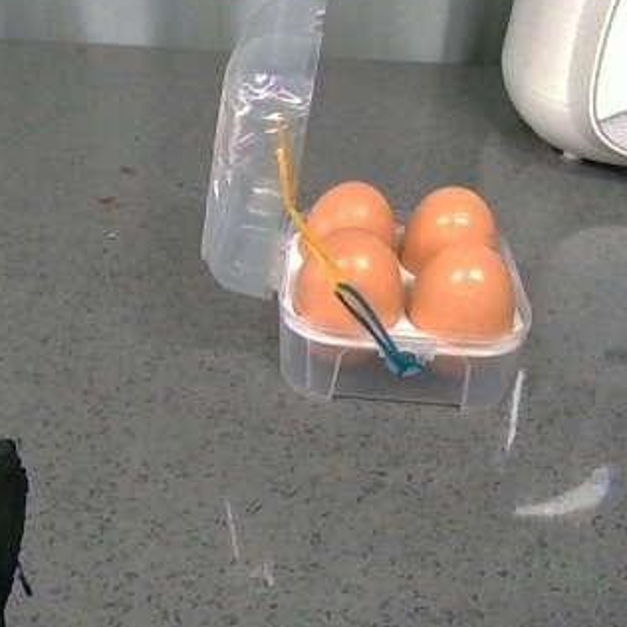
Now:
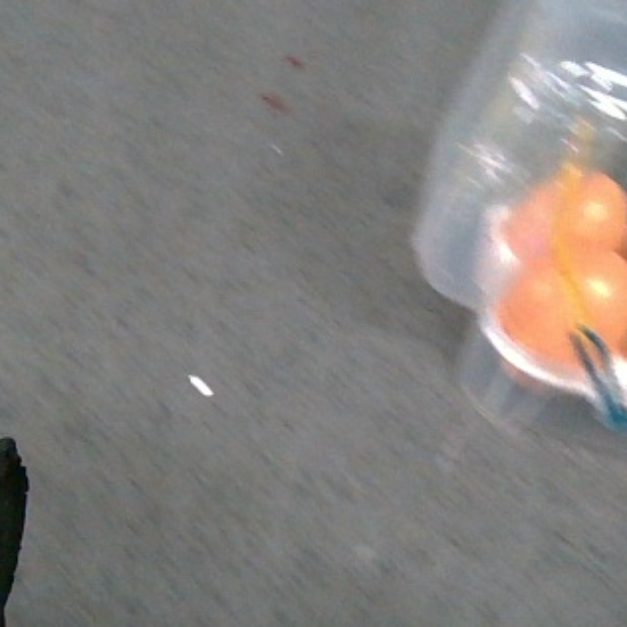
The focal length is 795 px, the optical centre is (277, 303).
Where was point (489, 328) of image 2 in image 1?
[287, 317]
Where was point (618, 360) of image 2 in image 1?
[386, 313]
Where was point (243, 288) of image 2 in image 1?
[86, 340]
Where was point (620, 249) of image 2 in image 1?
[386, 238]
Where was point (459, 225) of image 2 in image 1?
[226, 226]
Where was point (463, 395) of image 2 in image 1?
[286, 385]
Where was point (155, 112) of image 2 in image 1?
[3, 226]
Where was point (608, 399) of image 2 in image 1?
[389, 347]
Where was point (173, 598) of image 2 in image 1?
[31, 576]
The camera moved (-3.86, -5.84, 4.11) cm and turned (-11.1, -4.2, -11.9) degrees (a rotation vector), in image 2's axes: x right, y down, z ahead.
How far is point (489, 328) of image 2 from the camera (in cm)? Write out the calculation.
In image 1: (287, 317)
Lens distortion: small
With the camera's turn undone = (287, 317) rotated by (11.1, 4.2, 11.9) degrees = (359, 170)
Disparity in y = 170 - 328 = -158 px
Pixels from centre = 170 - 303 = -133 px
Depth = (focal length * move down - pixels from centre * move ahead) / disparity = (795 * (-5.84) - (-133) * 4.11) / (-158) = (-4642.8 - (-546.63)) / (-158) = -4096.17 / (-158) = 25.9 cm
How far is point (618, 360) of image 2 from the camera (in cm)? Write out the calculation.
In image 1: (386, 313)
Lens distortion: small
With the camera's turn undone = (386, 313) rotated by (11.1, 4.2, 11.9) degrees = (459, 187)
Disparity in y = 187 - 360 = -173 px
Pixels from centre = 187 - 303 = -116 px
Depth = (focal length * move down - pixels from centre * move ahead) / disparity = (795 * (-5.84) - (-116) * 4.11) / (-173) = (-4642.8 - (-476.76)) / (-173) = -4166.04 / (-173) = 24.1 cm
